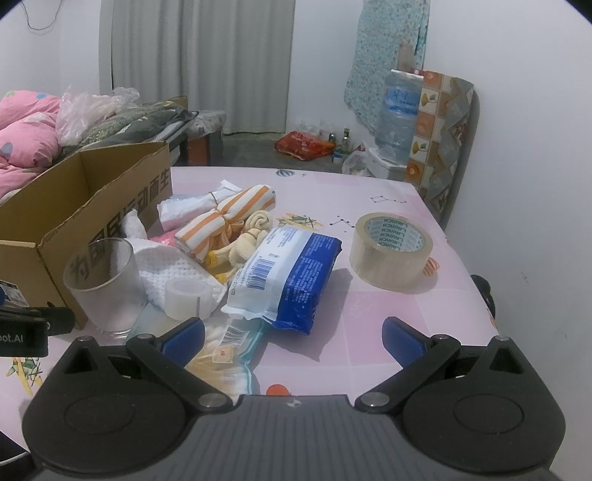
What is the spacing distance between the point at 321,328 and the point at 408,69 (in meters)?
1.163

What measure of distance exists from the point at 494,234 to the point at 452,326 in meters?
0.693

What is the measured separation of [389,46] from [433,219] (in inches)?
60.17

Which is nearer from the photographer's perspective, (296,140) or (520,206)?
(520,206)

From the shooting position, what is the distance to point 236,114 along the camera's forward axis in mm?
2639

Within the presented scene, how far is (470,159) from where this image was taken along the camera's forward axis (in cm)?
85.0

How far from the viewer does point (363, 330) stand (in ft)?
0.853

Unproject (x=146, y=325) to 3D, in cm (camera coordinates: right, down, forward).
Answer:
(-14.8, 8.2, 23.6)

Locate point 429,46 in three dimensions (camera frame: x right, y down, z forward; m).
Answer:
(0.643, -0.950, 0.993)

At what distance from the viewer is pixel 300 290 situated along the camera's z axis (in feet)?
0.769

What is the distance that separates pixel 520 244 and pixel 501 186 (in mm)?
200

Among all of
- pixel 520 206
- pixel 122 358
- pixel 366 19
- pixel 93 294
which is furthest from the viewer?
pixel 366 19

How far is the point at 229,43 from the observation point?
7.198ft

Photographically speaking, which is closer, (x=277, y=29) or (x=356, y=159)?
(x=356, y=159)

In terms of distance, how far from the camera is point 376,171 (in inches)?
46.84

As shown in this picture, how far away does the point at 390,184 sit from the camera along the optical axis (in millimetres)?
587

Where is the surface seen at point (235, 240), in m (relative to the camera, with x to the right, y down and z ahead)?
(-0.063, 0.000, 0.288)

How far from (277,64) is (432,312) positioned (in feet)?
9.120

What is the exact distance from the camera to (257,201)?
31.7cm

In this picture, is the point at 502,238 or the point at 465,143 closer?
the point at 502,238

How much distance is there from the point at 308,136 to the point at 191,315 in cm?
217.3

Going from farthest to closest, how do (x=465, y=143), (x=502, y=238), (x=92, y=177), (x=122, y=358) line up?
1. (x=465, y=143)
2. (x=502, y=238)
3. (x=92, y=177)
4. (x=122, y=358)

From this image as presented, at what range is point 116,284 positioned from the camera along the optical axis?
0.624 ft
